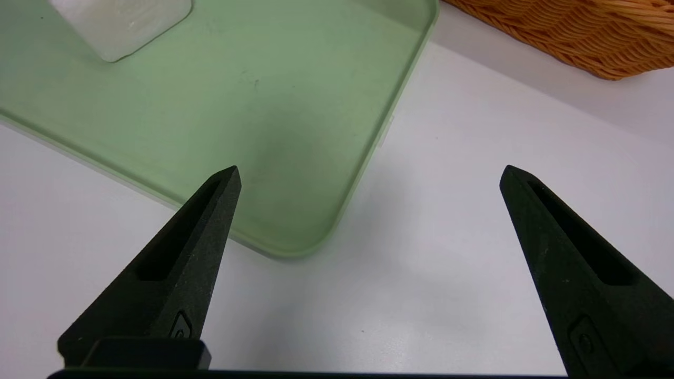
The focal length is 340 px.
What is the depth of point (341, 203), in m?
0.25
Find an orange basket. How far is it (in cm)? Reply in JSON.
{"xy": [607, 36], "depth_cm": 24.9}
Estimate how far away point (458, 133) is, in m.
0.27
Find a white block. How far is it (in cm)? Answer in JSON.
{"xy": [118, 24], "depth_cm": 24.3}
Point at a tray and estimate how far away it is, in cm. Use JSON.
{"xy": [258, 91], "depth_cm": 27.0}
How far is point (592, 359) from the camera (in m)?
0.07
